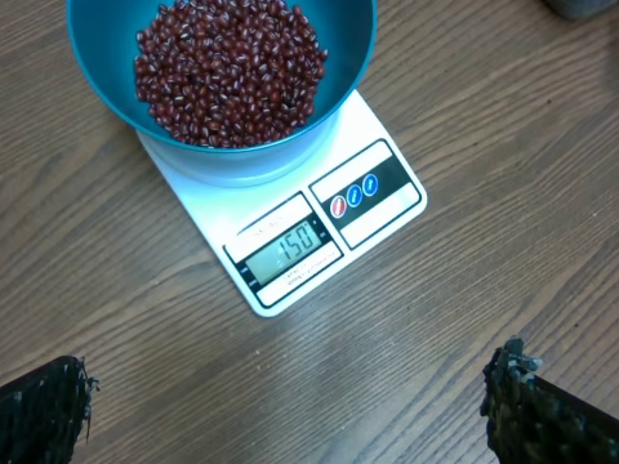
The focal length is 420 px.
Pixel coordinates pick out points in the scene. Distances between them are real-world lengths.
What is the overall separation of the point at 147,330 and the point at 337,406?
5.66 inches

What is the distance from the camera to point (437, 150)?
33.5 cm

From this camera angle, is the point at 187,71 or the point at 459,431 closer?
the point at 187,71

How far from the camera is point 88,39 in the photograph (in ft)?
0.727

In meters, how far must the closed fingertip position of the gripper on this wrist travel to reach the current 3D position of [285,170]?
0.205

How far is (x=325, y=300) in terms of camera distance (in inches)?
12.05

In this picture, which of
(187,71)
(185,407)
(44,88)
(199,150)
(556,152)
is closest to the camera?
(199,150)

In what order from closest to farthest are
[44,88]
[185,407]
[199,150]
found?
1. [199,150]
2. [185,407]
3. [44,88]

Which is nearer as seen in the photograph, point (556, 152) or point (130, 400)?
point (130, 400)

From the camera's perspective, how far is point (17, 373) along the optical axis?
0.274 m

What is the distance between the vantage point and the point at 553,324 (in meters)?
0.323

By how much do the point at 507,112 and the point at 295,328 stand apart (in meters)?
0.243

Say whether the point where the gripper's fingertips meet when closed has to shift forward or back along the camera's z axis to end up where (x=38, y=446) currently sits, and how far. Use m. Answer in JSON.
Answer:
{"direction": "back", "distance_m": 0.017}

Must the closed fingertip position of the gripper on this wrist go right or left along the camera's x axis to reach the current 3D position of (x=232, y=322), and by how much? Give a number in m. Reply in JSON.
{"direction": "left", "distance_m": 0.050}

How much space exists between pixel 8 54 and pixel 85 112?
7.7 cm

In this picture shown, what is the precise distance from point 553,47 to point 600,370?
265mm

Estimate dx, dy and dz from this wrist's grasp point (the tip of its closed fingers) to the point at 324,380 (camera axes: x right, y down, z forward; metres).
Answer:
(0.015, 0.072, 0.202)

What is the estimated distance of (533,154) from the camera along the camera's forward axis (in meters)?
0.344

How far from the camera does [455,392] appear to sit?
1.006 ft

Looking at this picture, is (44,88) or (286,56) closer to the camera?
(286,56)

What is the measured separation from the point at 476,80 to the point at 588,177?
12.0cm

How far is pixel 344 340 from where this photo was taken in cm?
30.3

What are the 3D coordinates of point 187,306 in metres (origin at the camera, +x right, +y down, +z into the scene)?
(-0.087, 0.053, 0.294)

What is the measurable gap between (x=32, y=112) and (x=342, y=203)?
0.241 metres

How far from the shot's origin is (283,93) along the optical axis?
0.270 meters

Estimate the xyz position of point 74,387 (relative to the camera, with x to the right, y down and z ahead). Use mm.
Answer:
(-51, 34, 88)

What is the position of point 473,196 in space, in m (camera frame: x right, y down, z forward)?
(0.128, -0.028, 0.332)
